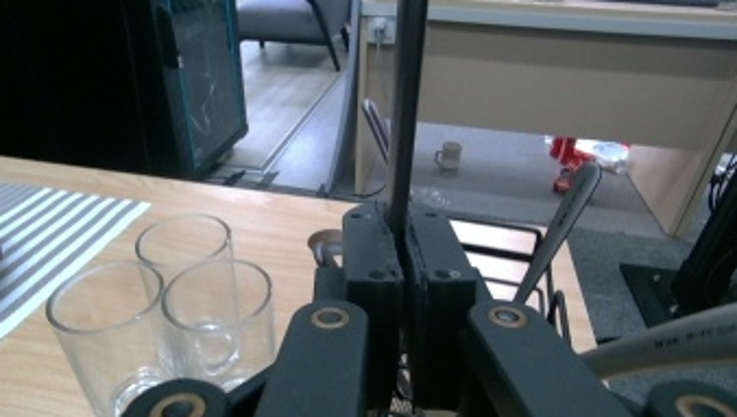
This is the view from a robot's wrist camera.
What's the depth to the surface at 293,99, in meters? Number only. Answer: 2.851
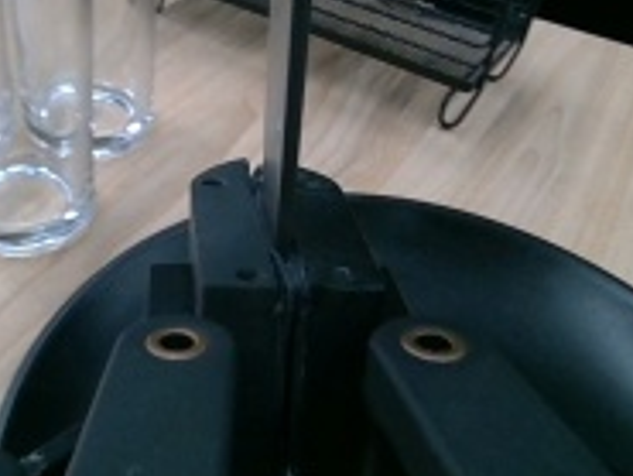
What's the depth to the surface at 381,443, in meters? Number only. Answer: 0.081
